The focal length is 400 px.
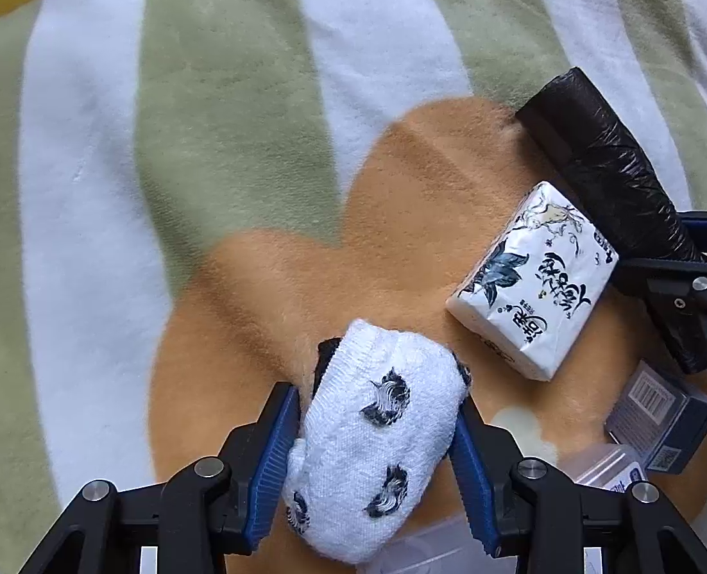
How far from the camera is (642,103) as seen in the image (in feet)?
0.540

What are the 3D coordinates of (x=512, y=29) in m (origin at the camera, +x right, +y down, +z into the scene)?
(0.079, -0.131, 0.157)

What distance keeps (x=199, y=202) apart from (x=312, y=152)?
0.045 meters

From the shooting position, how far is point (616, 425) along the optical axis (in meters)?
0.140

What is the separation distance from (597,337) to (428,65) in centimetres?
14.0

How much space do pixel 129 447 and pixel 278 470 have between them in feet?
0.220

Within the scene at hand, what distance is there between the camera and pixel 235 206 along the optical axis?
13.2cm

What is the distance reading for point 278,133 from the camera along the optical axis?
0.137 metres

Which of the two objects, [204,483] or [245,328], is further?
[245,328]

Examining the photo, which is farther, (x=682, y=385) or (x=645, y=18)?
(x=645, y=18)

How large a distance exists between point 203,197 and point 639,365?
19.6 centimetres

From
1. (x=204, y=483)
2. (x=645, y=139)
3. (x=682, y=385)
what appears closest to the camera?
(x=204, y=483)

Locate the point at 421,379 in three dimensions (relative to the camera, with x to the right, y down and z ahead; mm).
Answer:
(17, 24, 100)

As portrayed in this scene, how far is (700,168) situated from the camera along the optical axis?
165 mm

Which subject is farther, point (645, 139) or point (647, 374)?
point (645, 139)

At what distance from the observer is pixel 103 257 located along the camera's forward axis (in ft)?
0.408

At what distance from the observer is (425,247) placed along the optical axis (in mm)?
144

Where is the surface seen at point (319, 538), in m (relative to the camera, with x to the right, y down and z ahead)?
(-0.010, 0.069, 0.092)

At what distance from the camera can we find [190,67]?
0.433ft

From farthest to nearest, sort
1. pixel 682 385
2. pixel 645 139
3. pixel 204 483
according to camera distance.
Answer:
pixel 645 139 > pixel 682 385 > pixel 204 483

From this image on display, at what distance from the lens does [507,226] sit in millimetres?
136

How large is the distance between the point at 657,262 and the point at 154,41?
23.1 centimetres
